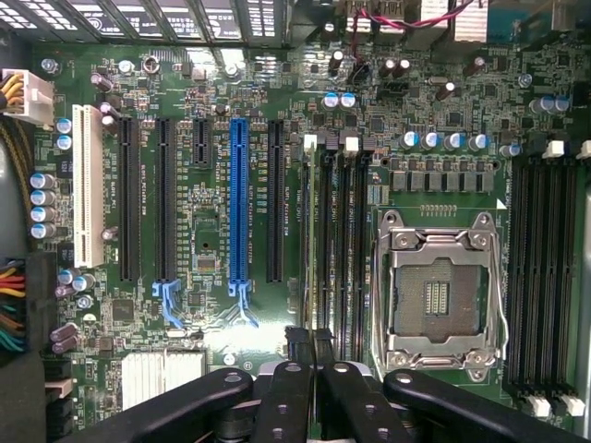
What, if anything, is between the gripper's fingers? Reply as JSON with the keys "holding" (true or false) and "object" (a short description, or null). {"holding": true, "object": "a thin memory module seen edge-on"}
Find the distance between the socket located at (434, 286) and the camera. 214 millimeters from the camera.
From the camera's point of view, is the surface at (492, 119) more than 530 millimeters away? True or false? False.
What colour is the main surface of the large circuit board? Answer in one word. Green
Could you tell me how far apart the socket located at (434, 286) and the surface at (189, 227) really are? 147 millimeters
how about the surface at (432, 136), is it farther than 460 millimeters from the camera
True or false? False.
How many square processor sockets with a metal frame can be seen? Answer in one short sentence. There is one square processor socket with a metal frame.
